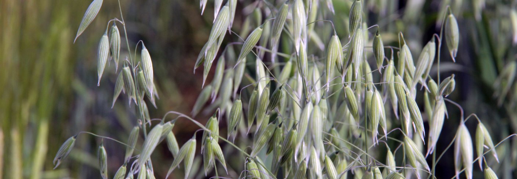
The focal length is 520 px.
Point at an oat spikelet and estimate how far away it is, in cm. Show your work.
Pixel: (102, 55)
Endpoints: (98, 85), (106, 31)
Size in pixels = √((106 − 98)² + (85 − 31)²) = 55 px
Physical size ≈ 2.3 cm
Distance from the camera = focal length × physical size ÷ size in pixels = 520 × 2.3 ÷ 55 = 21.7 cm
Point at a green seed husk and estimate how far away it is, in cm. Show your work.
Pixel: (436, 124)
Endpoints: (428, 154), (441, 97)
Size in pixels = √((441 − 428)² + (154 − 97)²) = 58 px
Physical size ≈ 2.3 cm
Distance from the camera = focal length × physical size ÷ size in pixels = 520 × 2.3 ÷ 58 = 20.6 cm
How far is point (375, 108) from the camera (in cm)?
21.0
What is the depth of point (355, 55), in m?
0.20
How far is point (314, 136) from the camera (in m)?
0.18
